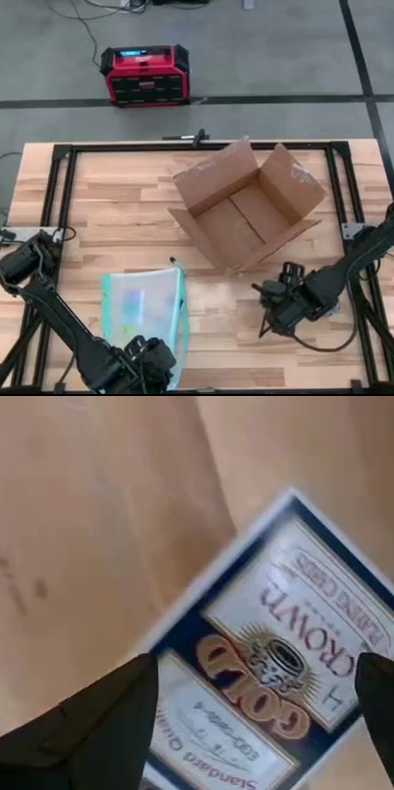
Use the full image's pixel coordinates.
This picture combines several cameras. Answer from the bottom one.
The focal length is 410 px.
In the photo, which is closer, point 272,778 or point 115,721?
point 115,721

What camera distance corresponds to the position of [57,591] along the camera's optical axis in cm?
13.6

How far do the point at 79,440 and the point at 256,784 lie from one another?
5.10 inches

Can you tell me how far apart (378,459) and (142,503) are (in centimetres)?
7.9

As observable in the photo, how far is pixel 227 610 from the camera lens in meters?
0.136

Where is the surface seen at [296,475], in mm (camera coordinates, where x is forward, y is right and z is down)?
(132, 33, -38)

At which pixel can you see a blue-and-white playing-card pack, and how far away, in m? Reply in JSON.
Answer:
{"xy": [291, 664], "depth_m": 0.137}

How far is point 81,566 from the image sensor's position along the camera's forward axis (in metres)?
0.135

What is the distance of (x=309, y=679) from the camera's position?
137mm

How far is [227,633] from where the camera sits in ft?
0.447

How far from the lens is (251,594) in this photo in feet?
0.443

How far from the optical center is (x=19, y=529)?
134 mm

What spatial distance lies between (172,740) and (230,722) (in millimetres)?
21

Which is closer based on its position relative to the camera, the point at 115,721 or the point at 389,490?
the point at 115,721

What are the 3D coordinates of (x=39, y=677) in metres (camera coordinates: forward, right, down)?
(0.138, -0.052, 0.028)

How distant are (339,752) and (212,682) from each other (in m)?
0.052

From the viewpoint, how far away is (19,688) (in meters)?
0.139

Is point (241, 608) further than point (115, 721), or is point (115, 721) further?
point (241, 608)
